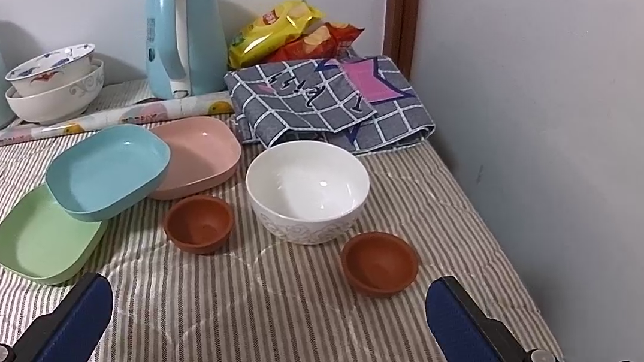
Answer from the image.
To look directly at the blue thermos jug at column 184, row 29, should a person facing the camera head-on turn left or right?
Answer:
right
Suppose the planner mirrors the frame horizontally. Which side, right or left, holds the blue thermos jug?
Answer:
right
